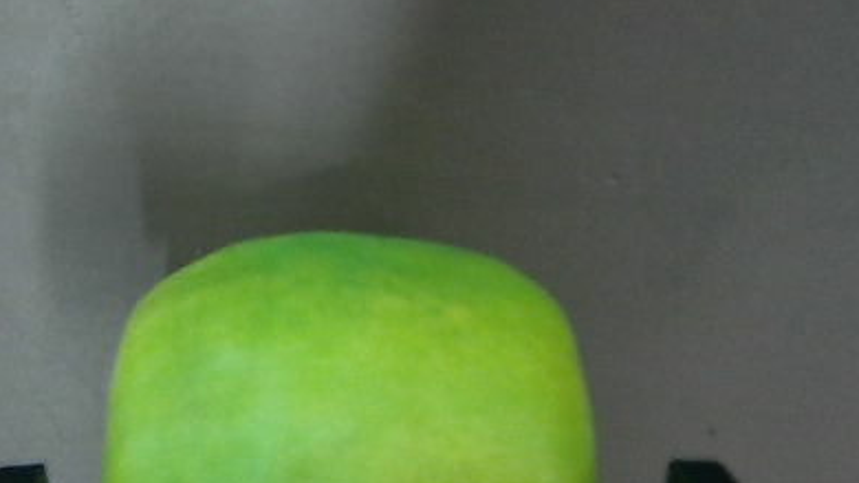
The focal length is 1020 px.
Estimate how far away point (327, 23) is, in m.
0.174
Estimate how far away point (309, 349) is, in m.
0.131
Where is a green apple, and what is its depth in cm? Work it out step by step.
Location: (355, 426)
Opposite edges: (106, 434), (593, 434)
Apparent size = 593 - 106 = 487 px
Actual size: about 6.5 cm
Distance = focal length * actual size / apparent size = 1020 * 6.5 / 487 = 13.6 cm
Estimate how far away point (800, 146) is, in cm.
18.0
